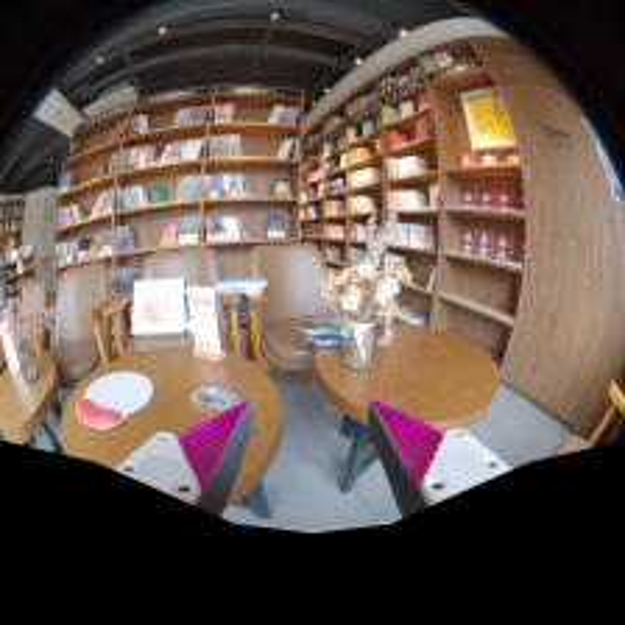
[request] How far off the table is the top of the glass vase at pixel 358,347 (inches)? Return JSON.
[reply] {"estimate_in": 5.4}
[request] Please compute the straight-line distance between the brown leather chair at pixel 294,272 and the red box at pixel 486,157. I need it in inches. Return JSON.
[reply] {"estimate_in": 73.6}
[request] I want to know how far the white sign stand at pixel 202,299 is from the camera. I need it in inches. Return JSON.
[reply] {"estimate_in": 25.2}
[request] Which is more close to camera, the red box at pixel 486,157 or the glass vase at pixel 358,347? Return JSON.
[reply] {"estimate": "glass vase"}
